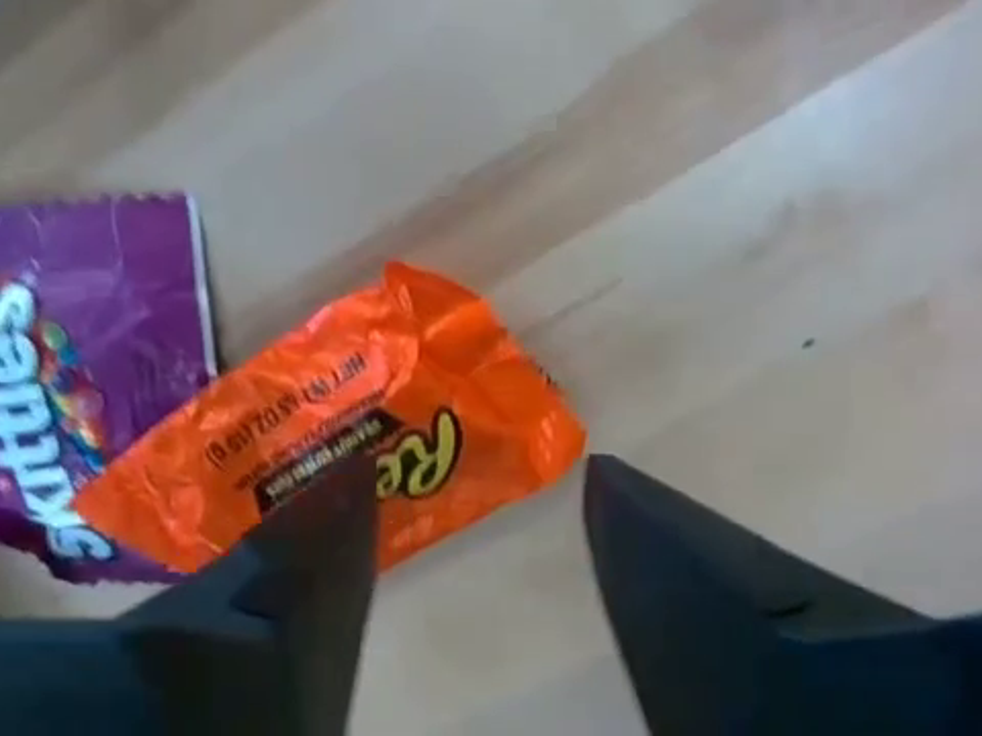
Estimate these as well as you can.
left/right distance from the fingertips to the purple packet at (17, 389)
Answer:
Left by 87 millimetres.
